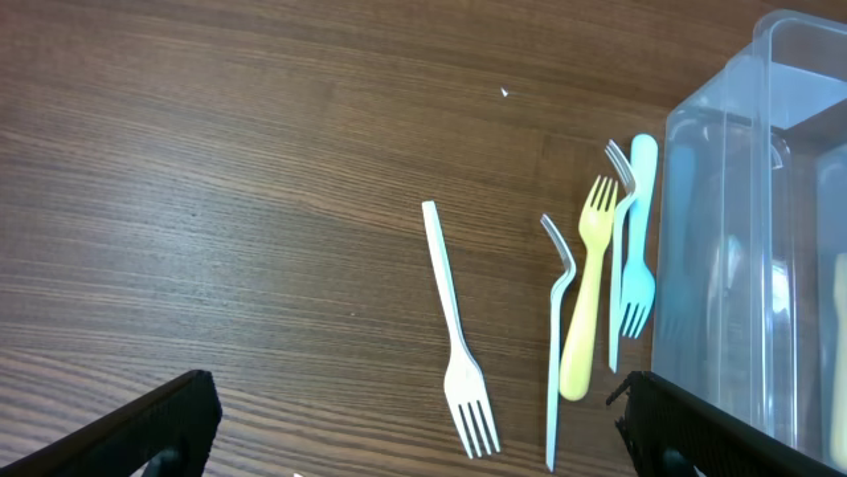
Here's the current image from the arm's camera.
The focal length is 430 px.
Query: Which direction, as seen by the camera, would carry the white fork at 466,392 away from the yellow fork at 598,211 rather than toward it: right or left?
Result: left
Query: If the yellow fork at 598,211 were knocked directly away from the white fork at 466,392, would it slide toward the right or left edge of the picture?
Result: right
